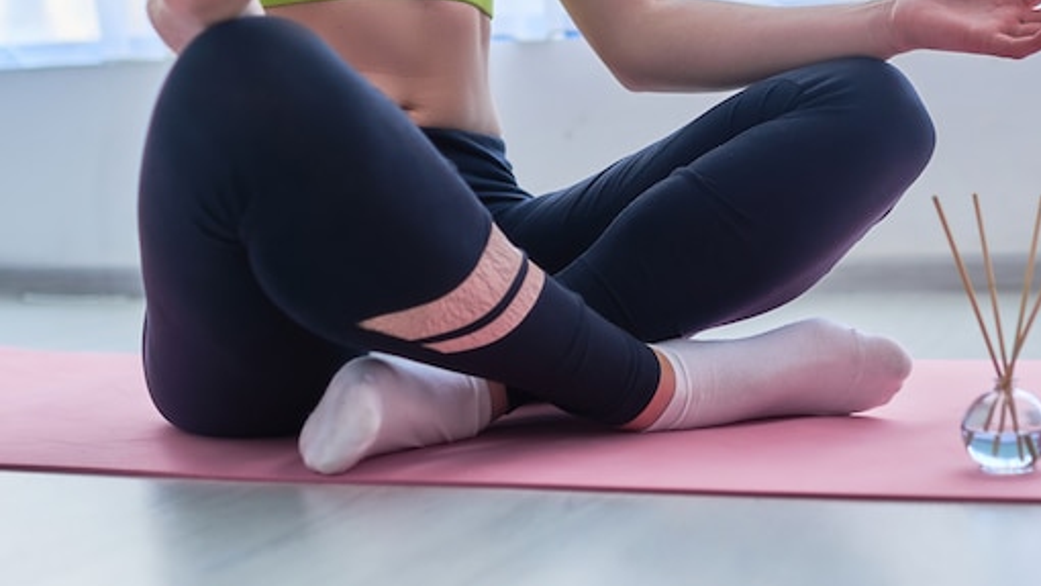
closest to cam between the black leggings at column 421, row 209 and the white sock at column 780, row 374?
black leggings
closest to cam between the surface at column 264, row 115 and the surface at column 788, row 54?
surface at column 264, row 115
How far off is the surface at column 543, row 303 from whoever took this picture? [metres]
2.04
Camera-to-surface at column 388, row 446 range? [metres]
2.14
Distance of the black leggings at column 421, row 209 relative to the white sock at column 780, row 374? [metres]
0.44
